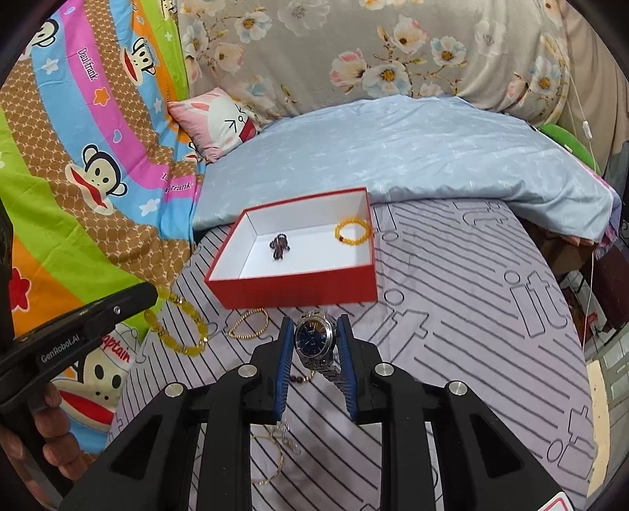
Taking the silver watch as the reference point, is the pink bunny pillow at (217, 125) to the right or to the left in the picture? left
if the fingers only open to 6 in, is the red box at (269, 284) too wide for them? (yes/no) Yes.
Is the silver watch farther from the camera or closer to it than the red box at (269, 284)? closer
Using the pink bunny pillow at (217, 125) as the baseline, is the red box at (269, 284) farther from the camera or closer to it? closer
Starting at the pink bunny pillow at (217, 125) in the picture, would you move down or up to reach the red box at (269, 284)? down
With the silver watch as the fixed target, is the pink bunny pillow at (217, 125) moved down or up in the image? down
